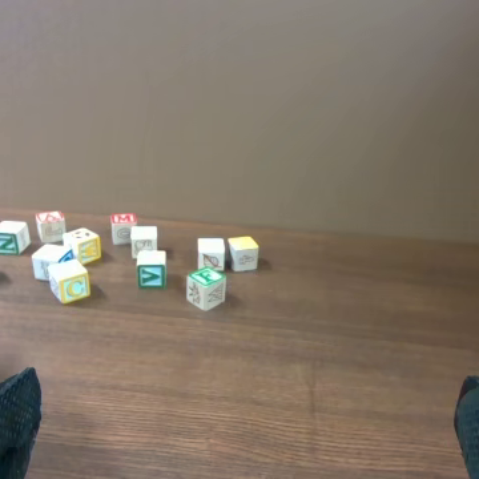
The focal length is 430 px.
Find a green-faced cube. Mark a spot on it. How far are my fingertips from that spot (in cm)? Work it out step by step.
Where the fingertips would meet: pixel (247, 397), depth ≈ 9.5 cm
Green-faced cube: pixel (206, 280), depth ≈ 43.6 cm
Forward = object depth − fingertip depth = 43.6 − 9.5 = 34.1 cm
Right of the fingertips ≈ -4.2 cm
Down from the fingertips ≈ 0.7 cm
Distance = √(forward² + right² + down²) = √(34.1² + (-4.2)² + 0.7²) = 34.4 cm
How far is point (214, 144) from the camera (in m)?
0.59
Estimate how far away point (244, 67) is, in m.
0.55
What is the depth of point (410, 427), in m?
0.32
